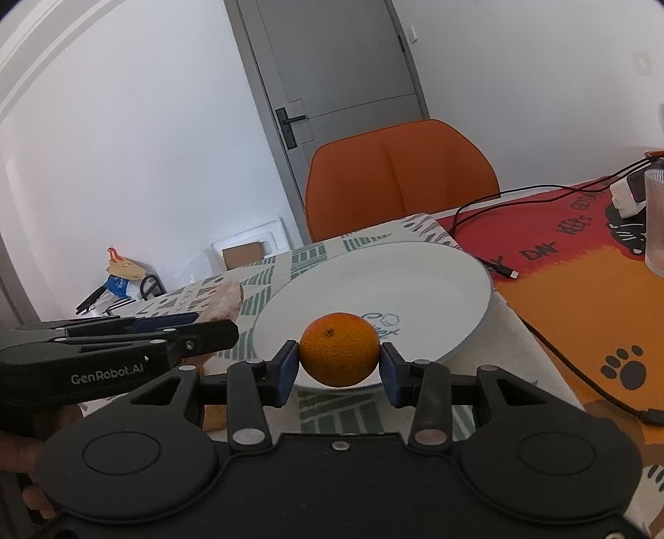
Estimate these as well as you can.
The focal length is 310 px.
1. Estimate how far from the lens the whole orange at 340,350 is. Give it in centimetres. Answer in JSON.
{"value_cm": 12.9}
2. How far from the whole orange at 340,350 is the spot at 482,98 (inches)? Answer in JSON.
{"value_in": 46.3}
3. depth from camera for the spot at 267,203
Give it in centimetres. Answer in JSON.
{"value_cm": 166.6}
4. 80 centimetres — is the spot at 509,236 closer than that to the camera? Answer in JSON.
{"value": true}
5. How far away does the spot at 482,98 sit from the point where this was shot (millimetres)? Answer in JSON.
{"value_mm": 928}
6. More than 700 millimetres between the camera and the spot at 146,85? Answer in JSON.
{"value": true}
